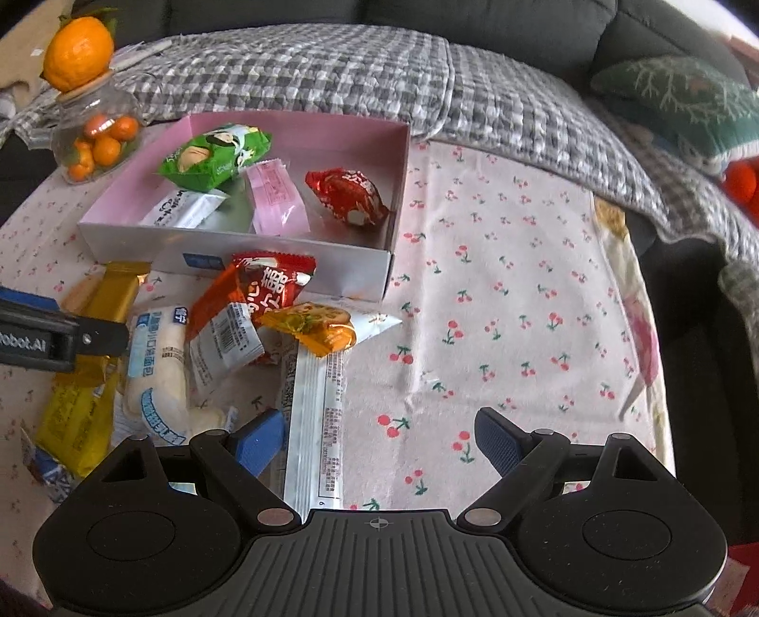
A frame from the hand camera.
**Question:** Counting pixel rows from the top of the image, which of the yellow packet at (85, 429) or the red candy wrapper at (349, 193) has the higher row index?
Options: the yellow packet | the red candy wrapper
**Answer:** the yellow packet

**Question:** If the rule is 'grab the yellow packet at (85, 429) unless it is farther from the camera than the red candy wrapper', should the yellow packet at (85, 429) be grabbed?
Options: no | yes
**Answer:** yes

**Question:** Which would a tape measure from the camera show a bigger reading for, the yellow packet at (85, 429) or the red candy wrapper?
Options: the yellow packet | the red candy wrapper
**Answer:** the red candy wrapper

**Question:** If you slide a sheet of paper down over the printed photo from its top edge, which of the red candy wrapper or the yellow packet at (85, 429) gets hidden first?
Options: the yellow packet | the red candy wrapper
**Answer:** the red candy wrapper

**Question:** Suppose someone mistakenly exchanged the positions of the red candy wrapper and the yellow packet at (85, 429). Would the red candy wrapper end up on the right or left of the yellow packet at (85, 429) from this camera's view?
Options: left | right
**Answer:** left

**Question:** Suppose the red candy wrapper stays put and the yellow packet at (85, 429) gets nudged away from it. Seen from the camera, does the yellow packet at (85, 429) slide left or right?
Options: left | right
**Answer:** left

